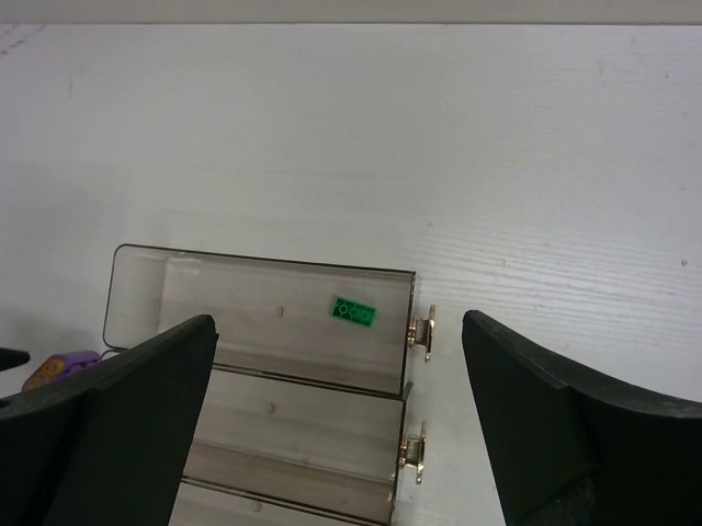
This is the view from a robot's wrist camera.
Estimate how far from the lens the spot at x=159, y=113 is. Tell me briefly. 15.6 inches from the camera.
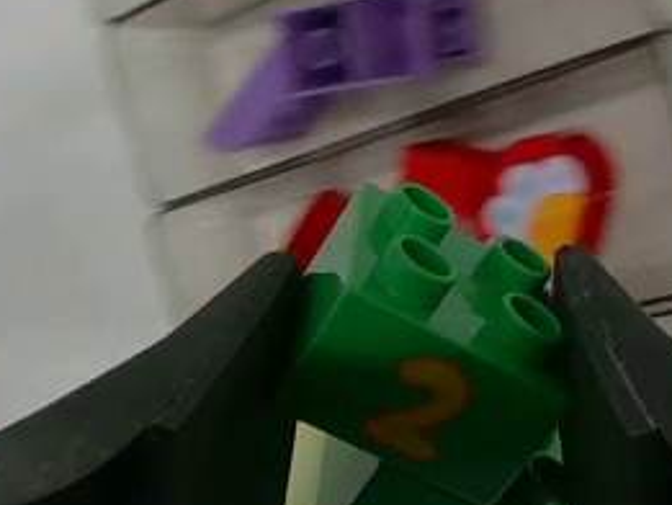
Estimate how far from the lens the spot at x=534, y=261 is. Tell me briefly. 5.9 inches from the camera.
